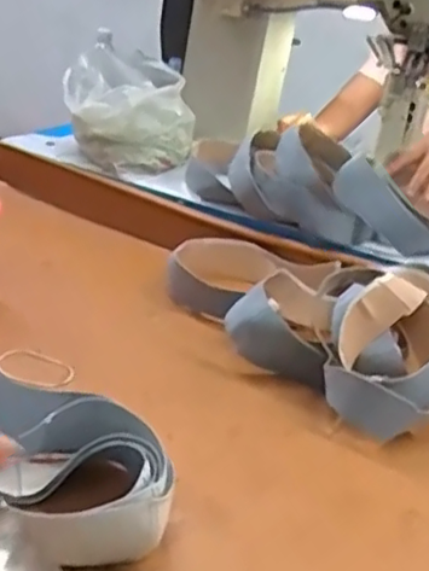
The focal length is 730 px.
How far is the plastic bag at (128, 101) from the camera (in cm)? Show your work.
Edge pixels: (109, 31), (110, 172)
True size ≈ 24.5 cm
Size in the image = √((110 − 109)² + (172 − 31)²) = 141 px
Depth = focal length × true size ÷ size in the image = 730 × 24.5 ÷ 141 = 126.8 cm
